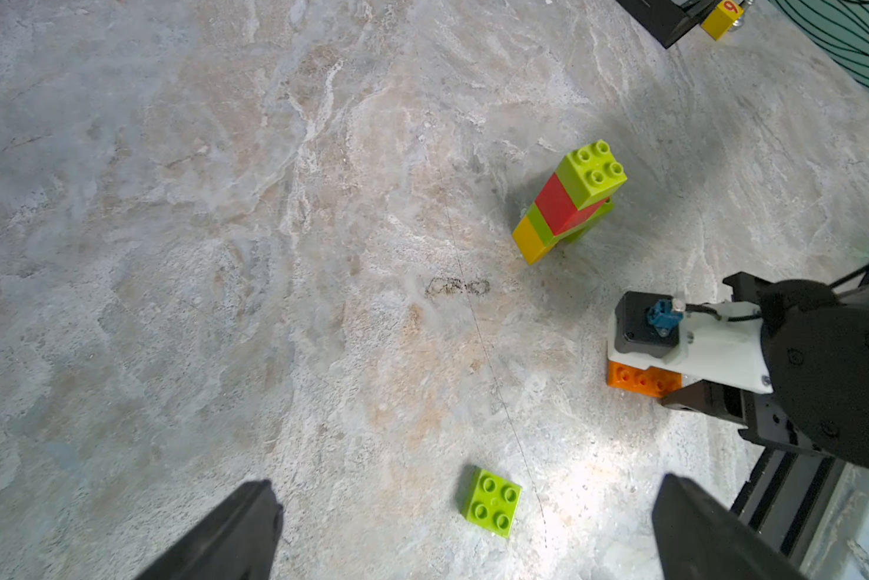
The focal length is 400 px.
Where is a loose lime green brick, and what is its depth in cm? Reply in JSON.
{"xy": [493, 501], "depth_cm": 28.0}
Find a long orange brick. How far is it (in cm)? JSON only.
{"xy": [639, 381], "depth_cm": 33.0}
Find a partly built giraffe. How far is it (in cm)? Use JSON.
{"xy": [569, 206], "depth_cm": 27.9}
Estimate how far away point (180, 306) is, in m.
0.290
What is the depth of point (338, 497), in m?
0.272
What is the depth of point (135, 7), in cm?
36.1
